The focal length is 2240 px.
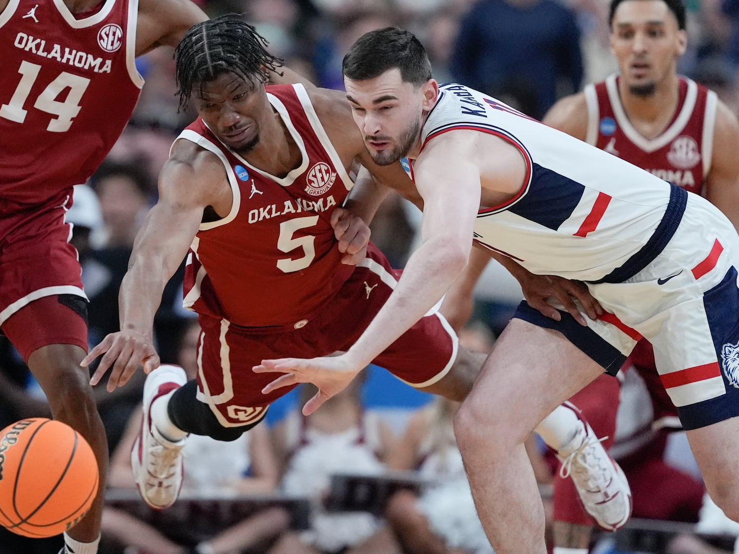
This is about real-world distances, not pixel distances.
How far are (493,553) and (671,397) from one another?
520cm

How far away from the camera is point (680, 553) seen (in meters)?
14.3

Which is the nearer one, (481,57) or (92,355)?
(92,355)

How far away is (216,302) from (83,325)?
0.85 meters

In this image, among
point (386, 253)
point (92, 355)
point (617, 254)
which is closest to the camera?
point (92, 355)

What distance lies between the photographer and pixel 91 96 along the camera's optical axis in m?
10.4

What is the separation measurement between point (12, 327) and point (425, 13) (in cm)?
1608

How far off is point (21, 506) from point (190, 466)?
6.21 m

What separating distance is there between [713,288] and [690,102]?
3.31 metres

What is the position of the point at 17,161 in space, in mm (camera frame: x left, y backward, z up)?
(1609, -10238, 529)

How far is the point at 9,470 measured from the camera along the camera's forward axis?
29.2 ft

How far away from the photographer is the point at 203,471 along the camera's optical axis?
49.8 ft

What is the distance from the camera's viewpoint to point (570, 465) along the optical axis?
448 inches

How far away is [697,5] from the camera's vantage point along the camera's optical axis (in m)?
26.3

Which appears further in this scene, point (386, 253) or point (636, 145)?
point (386, 253)

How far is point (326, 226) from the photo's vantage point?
10507 millimetres

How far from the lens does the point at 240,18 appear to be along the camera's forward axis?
10566 mm

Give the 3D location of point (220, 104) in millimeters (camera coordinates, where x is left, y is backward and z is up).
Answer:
(623, -9402, 723)

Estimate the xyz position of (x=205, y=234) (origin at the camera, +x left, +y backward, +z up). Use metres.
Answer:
(0.74, -10.10, 0.19)

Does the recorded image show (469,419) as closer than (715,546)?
Yes

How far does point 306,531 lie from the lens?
49.4 feet

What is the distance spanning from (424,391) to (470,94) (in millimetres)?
2486

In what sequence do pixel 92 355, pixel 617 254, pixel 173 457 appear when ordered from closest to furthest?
pixel 92 355 → pixel 617 254 → pixel 173 457
